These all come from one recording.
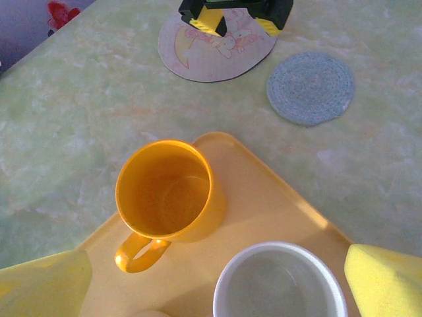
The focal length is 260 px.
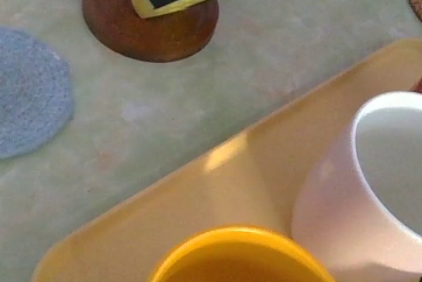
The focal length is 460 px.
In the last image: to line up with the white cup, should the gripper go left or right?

right

